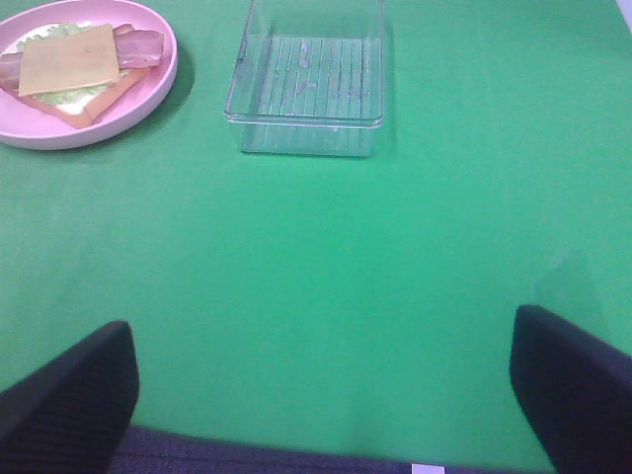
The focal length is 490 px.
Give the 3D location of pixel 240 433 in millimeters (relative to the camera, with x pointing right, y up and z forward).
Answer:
(-47, -134, 310)

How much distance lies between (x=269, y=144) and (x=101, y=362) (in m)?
0.346

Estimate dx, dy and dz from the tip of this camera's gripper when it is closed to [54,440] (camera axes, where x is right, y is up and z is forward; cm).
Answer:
(-4.5, -0.7, -3.5)

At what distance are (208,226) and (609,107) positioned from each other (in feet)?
1.265

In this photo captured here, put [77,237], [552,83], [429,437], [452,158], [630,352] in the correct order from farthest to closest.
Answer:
[552,83], [452,158], [77,237], [630,352], [429,437]

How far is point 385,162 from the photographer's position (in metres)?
0.433

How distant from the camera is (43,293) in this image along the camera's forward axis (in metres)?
0.365

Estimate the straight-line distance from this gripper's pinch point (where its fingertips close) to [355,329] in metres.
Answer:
0.232

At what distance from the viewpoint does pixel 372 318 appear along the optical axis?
1.150ft

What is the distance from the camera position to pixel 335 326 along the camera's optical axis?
0.348 meters

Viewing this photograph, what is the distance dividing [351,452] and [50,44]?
1.484ft

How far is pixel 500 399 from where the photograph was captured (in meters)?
0.319

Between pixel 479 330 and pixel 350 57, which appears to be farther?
pixel 350 57

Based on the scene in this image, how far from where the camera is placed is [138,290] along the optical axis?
365mm

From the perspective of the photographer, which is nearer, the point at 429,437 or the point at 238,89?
the point at 429,437

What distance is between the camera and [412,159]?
435mm

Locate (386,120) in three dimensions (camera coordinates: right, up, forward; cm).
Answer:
(6.6, 9.2, 46.2)

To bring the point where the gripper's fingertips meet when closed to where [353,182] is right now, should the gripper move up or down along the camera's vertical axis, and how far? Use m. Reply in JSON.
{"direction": "up", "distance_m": 0.063}

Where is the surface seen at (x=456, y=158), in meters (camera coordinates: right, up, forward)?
(0.123, 0.053, 0.434)

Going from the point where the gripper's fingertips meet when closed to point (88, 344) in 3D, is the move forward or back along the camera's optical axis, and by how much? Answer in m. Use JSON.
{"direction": "back", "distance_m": 0.018}

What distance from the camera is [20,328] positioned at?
350 millimetres

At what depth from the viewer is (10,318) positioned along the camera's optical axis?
35.4 centimetres

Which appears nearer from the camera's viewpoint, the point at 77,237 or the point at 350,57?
the point at 77,237

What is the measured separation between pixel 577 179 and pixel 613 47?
0.196m

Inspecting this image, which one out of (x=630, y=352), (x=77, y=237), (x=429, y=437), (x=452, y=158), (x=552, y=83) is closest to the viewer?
(x=429, y=437)

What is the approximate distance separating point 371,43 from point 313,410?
37.7cm

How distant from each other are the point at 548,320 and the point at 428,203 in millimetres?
306
